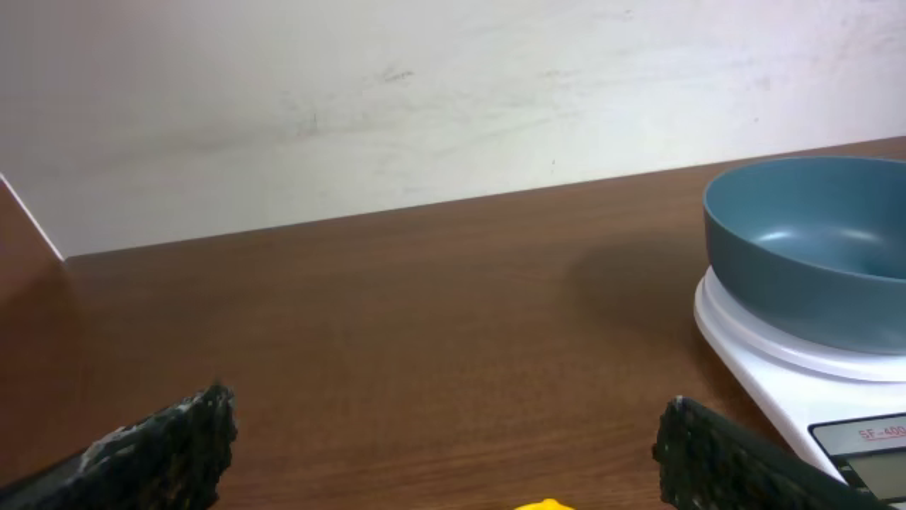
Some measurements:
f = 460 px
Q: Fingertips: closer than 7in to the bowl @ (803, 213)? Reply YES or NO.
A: NO.
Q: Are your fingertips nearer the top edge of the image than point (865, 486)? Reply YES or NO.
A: YES.
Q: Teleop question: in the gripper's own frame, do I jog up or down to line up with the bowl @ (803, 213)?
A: Down.
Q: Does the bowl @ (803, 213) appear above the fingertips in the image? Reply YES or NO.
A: YES.
